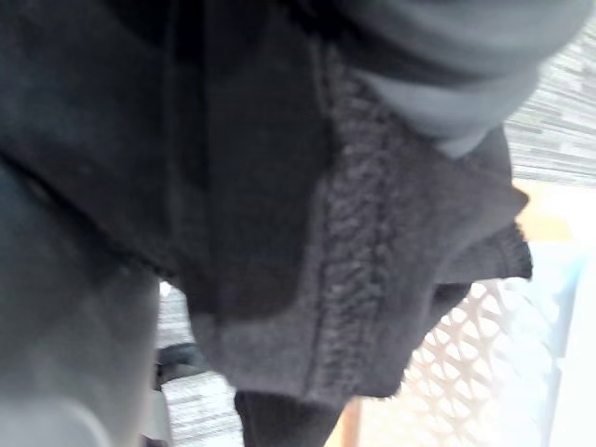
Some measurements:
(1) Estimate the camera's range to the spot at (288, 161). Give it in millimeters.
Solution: about 61 millimeters
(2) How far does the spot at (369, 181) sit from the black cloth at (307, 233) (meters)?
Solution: about 0.018 meters
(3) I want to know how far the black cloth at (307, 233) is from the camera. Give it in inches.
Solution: about 2.5 inches
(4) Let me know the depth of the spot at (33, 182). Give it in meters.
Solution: about 0.080 meters
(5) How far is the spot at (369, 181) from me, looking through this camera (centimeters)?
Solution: about 6.2 centimeters
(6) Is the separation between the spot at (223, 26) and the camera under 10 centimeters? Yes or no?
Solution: yes
